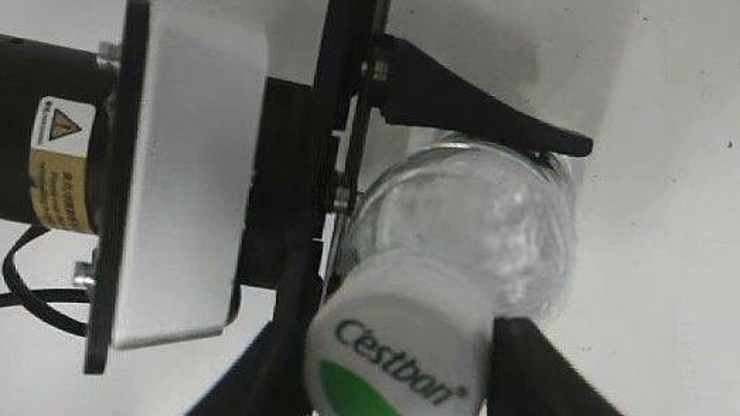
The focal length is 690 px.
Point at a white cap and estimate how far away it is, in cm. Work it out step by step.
Position in the image: (398, 344)
Edges: (307, 347), (487, 365)
Size in the image = √((487 - 307)² + (365 - 347)²) = 181 px
Real size ≈ 2.9 cm
Distance = focal length × real size / size in the image = 690 × 2.9 / 181 = 11.1 cm
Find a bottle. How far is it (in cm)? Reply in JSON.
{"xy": [457, 241], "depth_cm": 16.7}
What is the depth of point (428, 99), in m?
0.201
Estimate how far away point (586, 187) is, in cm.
27.3
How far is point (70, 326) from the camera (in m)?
0.268
